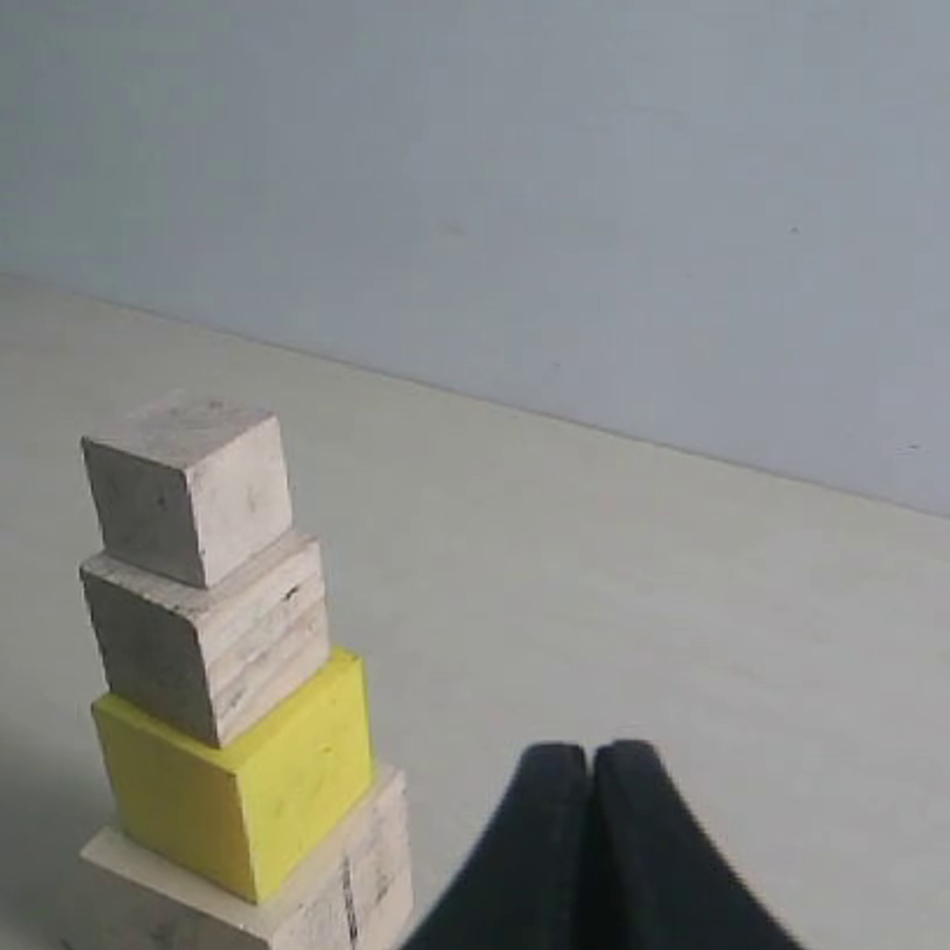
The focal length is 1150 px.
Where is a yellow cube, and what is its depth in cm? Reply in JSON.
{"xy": [239, 811], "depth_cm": 34.8}
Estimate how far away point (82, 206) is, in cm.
91.0
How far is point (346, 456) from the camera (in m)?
0.76
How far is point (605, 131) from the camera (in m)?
0.69
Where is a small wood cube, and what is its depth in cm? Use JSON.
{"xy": [187, 472], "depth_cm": 30.9}
